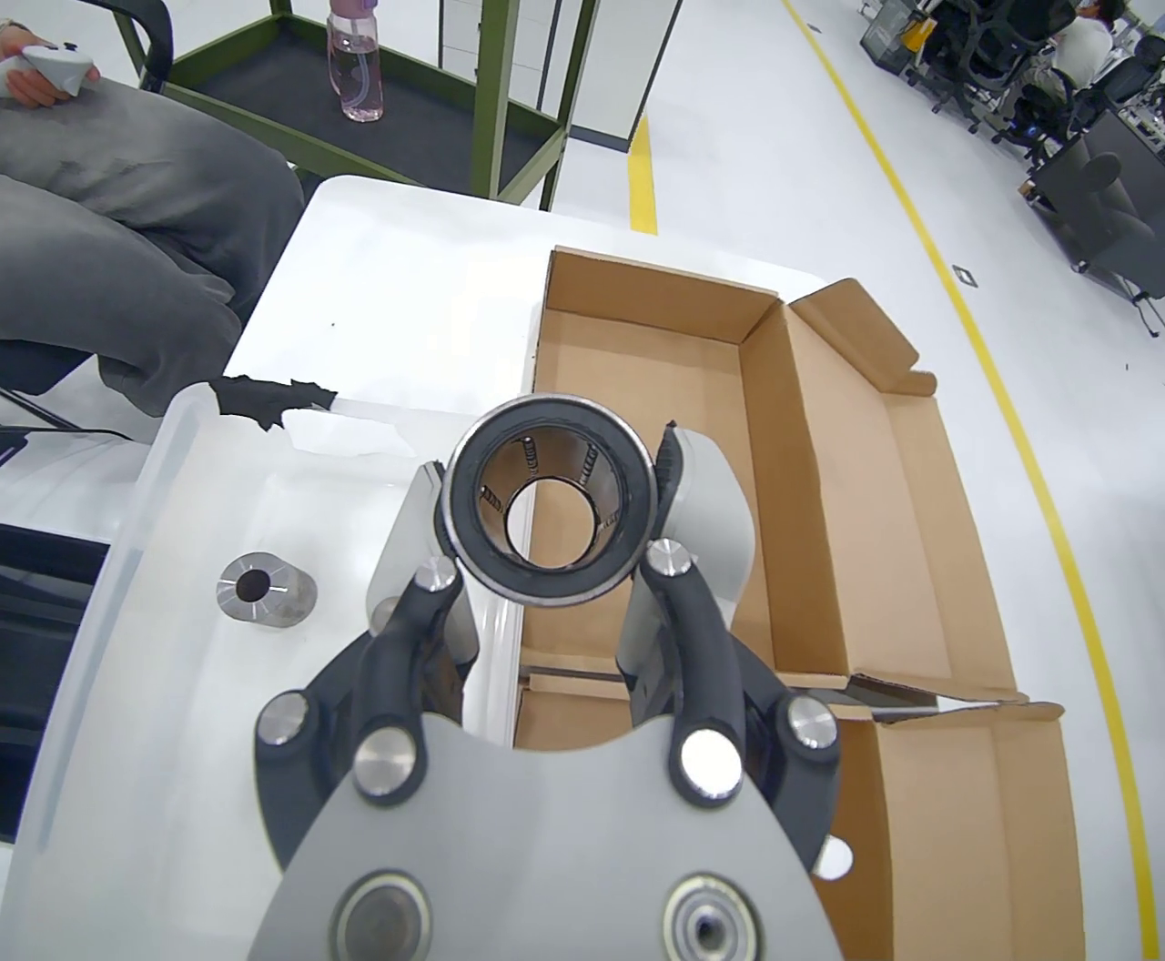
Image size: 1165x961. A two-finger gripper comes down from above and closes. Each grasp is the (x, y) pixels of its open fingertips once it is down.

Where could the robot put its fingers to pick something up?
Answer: [[266, 646], [297, 544]]

